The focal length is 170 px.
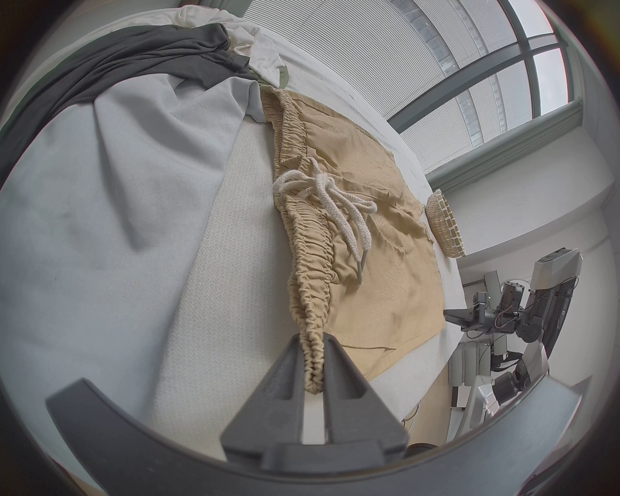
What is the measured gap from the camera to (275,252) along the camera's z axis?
0.429ft

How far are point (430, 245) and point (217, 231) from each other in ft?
1.572

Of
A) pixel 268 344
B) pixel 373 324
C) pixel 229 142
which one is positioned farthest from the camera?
pixel 373 324

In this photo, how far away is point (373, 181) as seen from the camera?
22.0cm

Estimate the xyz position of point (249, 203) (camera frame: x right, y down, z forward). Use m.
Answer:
(-0.049, -0.037, 0.130)

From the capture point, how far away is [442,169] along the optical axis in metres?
1.326

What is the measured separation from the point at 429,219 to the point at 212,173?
626mm

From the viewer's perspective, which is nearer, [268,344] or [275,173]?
[268,344]

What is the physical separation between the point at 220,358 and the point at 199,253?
2.61 inches

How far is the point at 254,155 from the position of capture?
0.147 meters

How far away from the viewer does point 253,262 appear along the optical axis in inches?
4.60

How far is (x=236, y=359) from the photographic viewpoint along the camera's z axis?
8.7 cm

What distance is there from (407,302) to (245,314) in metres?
0.228

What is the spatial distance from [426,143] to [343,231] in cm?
177.2

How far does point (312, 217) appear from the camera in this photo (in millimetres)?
112

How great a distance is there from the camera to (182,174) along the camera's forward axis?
0.295 ft

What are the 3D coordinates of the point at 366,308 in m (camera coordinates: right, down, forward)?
(0.059, 0.062, 0.162)

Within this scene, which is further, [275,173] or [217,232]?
[275,173]

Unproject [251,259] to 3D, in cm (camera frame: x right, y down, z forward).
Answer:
(-4.2, 0.8, 11.7)

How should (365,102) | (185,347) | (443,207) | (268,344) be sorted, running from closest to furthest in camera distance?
(185,347), (268,344), (443,207), (365,102)

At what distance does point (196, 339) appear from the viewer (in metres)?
0.077

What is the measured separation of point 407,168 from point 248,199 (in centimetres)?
75.6

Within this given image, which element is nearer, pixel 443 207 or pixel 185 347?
pixel 185 347
